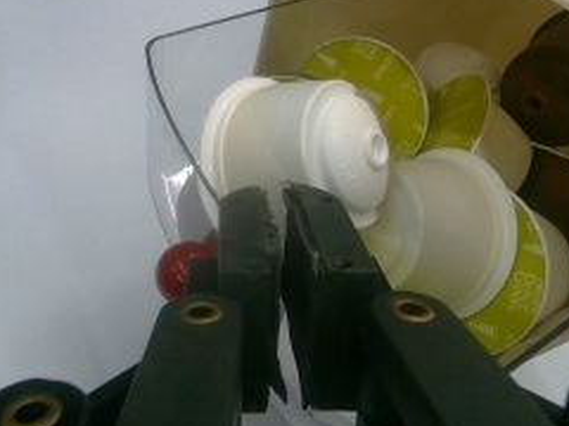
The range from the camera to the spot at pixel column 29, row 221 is 10.7 inches.
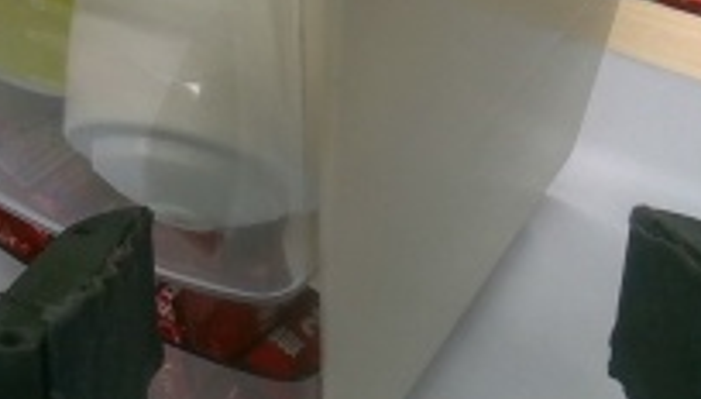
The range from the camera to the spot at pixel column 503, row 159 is 7.1 inches.
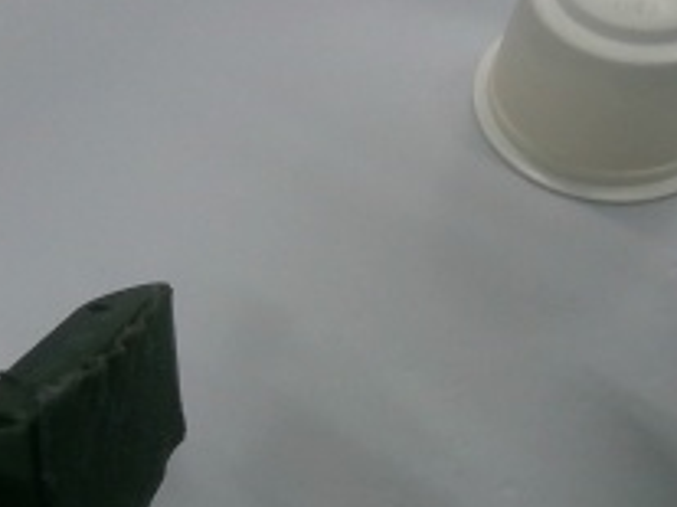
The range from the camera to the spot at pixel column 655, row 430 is 4.4 inches.
